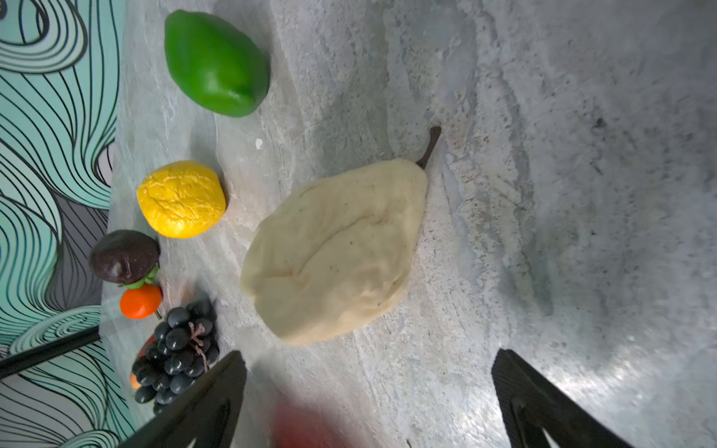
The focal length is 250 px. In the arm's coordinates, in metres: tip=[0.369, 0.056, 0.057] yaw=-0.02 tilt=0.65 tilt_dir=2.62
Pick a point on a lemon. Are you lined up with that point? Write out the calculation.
Lemon: at (180, 195)
Going straight down, the gripper lands at: (418, 306)
Error right in the picture: about -0.173 m
Error up in the picture: about 0.052 m
Picture right, in the arm's axes = (cos(yaw), sin(yaw)) = (cos(-0.02), sin(-0.02)) = (1.000, -0.020)
Picture up, in the arm's axes = (-sin(yaw), cos(yaw)) = (0.020, 1.000)
Move = error right * picture right + error up * picture up = -0.173 * (1.000, -0.020) + 0.052 * (0.020, 1.000) = (-0.172, 0.055) m
Target = tip + move = (0.369, 0.056) + (-0.172, 0.055) = (0.197, 0.111) m
Distance to move = sqrt((-0.172)^2 + 0.055^2) = 0.181 m
Lined up (within 0.02 m)? 0.181 >= 0.02, so no
